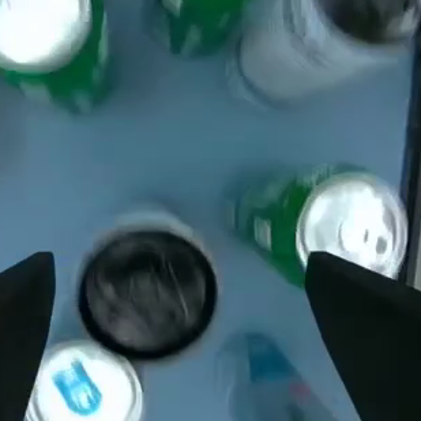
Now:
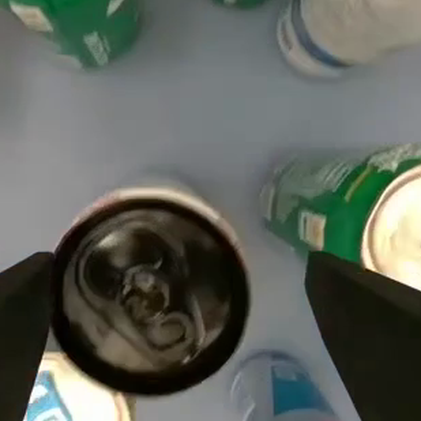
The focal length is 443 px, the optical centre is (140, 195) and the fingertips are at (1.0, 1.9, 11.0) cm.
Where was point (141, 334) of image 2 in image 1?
[142, 319]
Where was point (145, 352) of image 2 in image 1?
[146, 331]
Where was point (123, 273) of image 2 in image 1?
[126, 281]
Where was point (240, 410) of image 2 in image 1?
[225, 382]
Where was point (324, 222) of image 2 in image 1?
[270, 227]
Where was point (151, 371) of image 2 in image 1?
[153, 345]
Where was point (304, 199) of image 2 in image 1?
[256, 210]
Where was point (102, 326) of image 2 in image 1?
[115, 316]
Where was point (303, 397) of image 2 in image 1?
[274, 364]
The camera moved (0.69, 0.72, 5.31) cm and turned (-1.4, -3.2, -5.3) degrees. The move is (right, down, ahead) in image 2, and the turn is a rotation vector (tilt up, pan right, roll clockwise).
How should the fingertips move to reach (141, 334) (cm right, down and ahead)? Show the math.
Same point in image 1: (142, 319)
Lens distortion: small
Without the rotation = (142, 319) rotated by (1.4, 3.2, 5.3) degrees = (156, 308)
Parallax in y = 308 − 334 = -26 px
Pixels from centre = 308 − 195 = 113 px
Depth = (focal length × move down − pixels from centre × move ahead) / parallax = (443 × 0.72 − 113 × 5.31) / (-26) = (318.96 − 600.03) / (-26) = -281.07 / (-26) = 10.8 cm
Right of the camera = (x − centre x) × depth / focal length = (141 − 140) × 10.8 / 443 = 0.0 cm
Down from the camera = (y − centre y) × depth / focal length = (334 − 195) × 10.8 / 443 = 3.4 cm
From the fingertips = (right, down, depth) − fingertips = (0.0, 3.4, 10.8) − (1.0, 1.9, 11.0) = (-1.0, 1.5, -0.2) cm
Between the fingers? maybe
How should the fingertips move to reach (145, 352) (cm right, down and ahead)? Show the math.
Same point in image 1: (146, 331)
Lens distortion: small
Without the rotation = (146, 331) rotated by (1.4, 3.2, 5.3) degrees = (159, 321)
Parallax in y = 321 − 352 = -31 px
Pixels from centre = 321 − 195 = 126 px
Depth = (focal length × move down − pixels from centre × move ahead) / parallax = (443 × 0.72 − 126 × 5.31) / (-31) = (318.96 − 669.06) / (-31) = -350.1 / (-31) = 11.3 cm
Right of the camera = (x − centre x) × depth / focal length = (145 − 140) × 11.3 / 443 = 0.1 cm
Down from the camera = (y − centre y) × depth / focal length = (352 − 195) × 11.3 / 443 = 4.0 cm
From the fingertips = (right, down, depth) − fingertips = (0.1, 4.0, 11.3) − (1.0, 1.9, 11.0) = (-0.9, 2.1, 0.3) cm
Between the fingers? no
